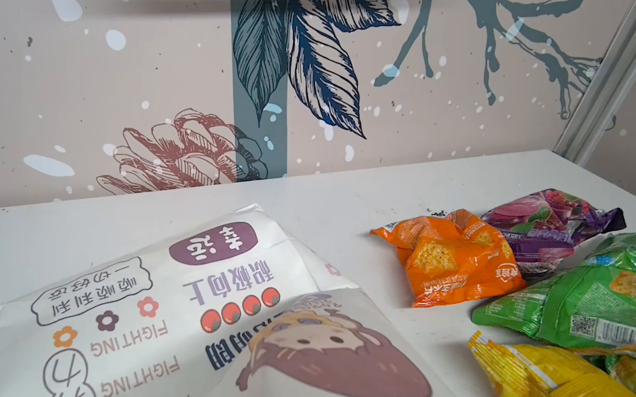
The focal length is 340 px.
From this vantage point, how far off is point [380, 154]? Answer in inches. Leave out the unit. 25.9
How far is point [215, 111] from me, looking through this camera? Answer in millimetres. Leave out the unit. 507
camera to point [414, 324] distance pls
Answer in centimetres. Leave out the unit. 37.0
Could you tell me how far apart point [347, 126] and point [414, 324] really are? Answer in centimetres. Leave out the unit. 33.6
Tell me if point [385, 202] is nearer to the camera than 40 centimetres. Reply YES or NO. NO
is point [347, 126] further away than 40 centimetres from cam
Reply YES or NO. YES
